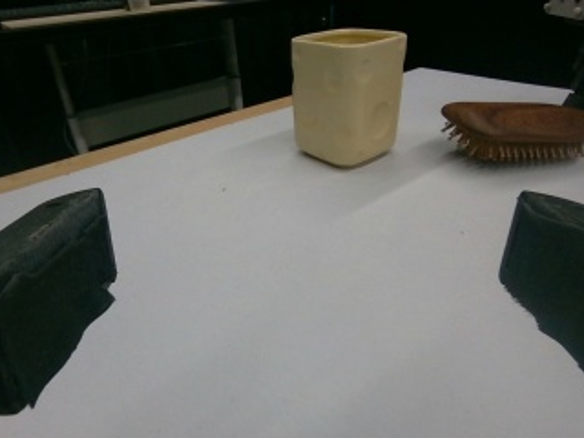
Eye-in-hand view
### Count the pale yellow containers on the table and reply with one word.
One

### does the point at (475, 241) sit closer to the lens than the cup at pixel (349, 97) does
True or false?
True.

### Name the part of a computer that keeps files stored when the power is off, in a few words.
The hard drive or SSD

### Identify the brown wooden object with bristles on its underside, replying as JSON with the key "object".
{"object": "hairbrush"}

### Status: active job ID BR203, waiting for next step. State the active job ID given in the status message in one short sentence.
The active job ID is BR203.

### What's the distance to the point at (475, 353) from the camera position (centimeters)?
19.7 centimeters.

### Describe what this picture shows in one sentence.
A pale yellow squarish container and a wooden hairbrush sit on a white tabletop, with two dark gripper fingers at the left and right edges.

